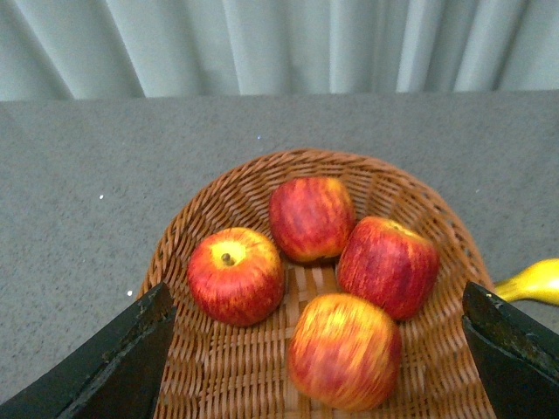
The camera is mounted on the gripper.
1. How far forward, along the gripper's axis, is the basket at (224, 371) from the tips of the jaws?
9.2 cm
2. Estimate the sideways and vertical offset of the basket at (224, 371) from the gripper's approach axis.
5.1 cm to the left, 16.6 cm down
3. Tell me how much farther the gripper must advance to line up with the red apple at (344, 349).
5.7 cm
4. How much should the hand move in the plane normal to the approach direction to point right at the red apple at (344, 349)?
2.9 cm to the right, 9.8 cm down
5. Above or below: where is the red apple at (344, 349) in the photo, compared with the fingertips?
below
